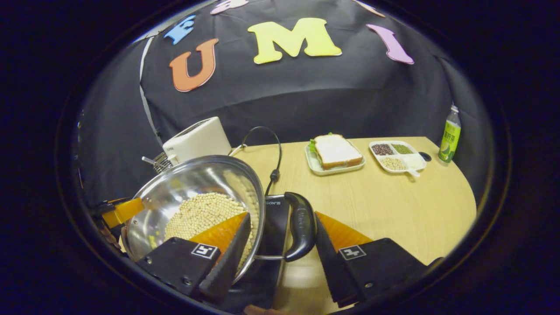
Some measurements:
Check whether the wooden table at 393,209 lies at a greater depth than pixel 339,141.
Answer: No.
I'd like the distance from the camera to the divided tray at 396,155. (Unit: inches) No need to be exact. Reply in plain English.
Answer: Close to 11 inches.
which is nearer, pixel 212,177 or the sandwich plate at 334,153
Reply in plain English.
Answer: Pixel 212,177, I think.
Find the distance between pixel 344,146 and the camera. (Unit: inches) No need to be exact. Reply in plain English.
Answer: 14 inches or so.
pixel 314,141 vs the pot at 192,183, which is further away
Reply in plain English.
Answer: That would be pixel 314,141.
